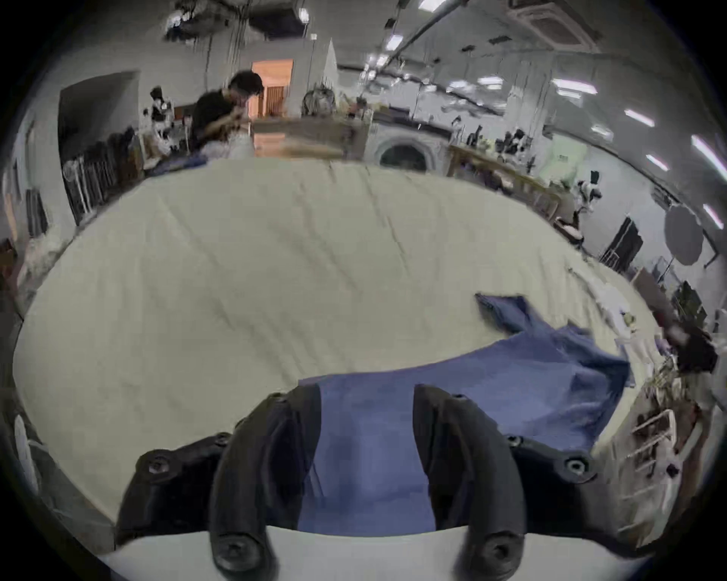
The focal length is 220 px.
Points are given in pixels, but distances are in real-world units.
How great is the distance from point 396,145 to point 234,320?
151.0 cm

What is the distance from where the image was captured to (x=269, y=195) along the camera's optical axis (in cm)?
45.4

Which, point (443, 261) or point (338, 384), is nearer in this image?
point (338, 384)

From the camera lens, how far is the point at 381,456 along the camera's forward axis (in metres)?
0.127

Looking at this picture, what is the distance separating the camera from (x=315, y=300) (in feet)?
0.882

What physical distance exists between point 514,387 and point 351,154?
1.714 m

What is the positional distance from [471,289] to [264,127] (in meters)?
1.636

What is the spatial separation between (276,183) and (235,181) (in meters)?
0.137

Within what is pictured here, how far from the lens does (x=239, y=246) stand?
12.21 inches

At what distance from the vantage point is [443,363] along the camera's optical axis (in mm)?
237

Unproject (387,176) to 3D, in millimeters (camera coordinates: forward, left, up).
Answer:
(718, -85, 420)

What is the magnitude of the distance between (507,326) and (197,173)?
0.977 m

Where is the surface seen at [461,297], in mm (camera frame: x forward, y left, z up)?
(326, -158, -10)

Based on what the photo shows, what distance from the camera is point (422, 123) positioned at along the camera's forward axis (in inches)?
44.38

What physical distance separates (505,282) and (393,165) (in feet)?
4.415

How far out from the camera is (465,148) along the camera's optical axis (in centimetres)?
127.3

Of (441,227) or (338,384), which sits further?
(441,227)

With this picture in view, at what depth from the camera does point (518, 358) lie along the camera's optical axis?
9.91 inches

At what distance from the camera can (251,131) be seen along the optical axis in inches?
44.58

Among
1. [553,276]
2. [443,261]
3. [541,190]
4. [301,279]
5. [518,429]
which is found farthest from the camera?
[541,190]

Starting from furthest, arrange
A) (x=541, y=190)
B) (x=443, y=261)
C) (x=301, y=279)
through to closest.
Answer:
1. (x=541, y=190)
2. (x=443, y=261)
3. (x=301, y=279)

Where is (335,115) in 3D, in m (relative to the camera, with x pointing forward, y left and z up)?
(1.241, 0.212, 1.300)

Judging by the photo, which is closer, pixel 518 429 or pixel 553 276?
pixel 518 429
